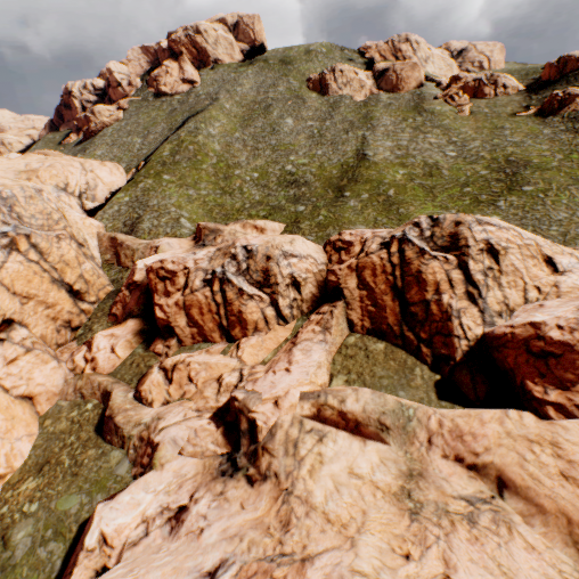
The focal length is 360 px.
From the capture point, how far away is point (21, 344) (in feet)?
104

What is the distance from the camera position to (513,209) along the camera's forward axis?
3870 cm

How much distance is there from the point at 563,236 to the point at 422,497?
28477 mm

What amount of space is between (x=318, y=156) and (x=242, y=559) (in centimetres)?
5598

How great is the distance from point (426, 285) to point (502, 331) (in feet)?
20.6

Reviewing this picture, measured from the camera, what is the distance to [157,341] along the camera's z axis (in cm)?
3430

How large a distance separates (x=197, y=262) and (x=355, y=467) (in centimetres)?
2268

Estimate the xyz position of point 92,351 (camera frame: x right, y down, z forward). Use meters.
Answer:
(-18.39, 5.68, 34.30)

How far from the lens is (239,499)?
63.9 feet

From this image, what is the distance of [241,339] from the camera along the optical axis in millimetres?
32262

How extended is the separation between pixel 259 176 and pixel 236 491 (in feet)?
163

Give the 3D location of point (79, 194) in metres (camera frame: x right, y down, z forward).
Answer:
(-30.71, -14.04, 51.89)

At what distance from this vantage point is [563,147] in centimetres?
4658

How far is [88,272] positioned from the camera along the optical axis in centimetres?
4017

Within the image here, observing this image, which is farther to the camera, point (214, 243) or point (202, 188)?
point (202, 188)

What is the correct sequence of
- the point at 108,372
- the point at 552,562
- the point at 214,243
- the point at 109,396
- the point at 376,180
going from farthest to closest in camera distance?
the point at 376,180 > the point at 214,243 > the point at 108,372 > the point at 109,396 > the point at 552,562

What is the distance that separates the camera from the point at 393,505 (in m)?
17.4

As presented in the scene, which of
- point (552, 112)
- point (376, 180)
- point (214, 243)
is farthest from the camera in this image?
point (552, 112)

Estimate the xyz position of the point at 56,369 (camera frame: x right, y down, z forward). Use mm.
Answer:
(-20485, 6931, 32293)

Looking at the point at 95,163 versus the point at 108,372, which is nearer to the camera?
the point at 108,372

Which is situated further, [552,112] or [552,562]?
[552,112]

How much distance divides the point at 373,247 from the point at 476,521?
20188 mm

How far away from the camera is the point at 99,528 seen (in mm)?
19593
